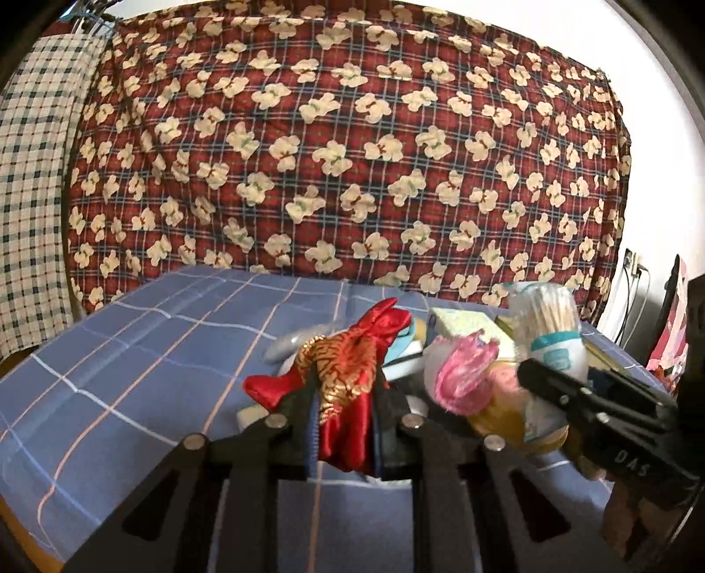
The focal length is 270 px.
**What's the distance from my viewpoint to the blue checked tablecloth seen at (154, 353)?**
0.235 meters

**How far into the scene is the point at (239, 382), counting from the camera?**
0.228 meters

**Depth to the point at (471, 154), please.**
0.459 meters

